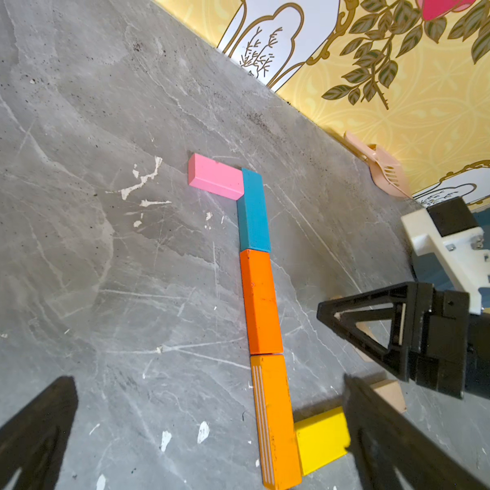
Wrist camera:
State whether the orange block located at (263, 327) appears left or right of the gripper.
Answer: Right
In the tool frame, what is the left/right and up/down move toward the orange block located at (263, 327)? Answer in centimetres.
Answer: Right by 5.3 centimetres, then down by 8.9 centimetres
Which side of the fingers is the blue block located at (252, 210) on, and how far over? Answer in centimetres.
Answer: Right by 5.1 centimetres
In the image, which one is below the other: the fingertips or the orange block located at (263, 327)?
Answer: The fingertips
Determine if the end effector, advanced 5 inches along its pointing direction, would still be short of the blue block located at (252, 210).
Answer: Yes
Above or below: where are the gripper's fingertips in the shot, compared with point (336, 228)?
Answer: Below
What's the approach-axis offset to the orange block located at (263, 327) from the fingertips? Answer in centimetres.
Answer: 12.1 centimetres
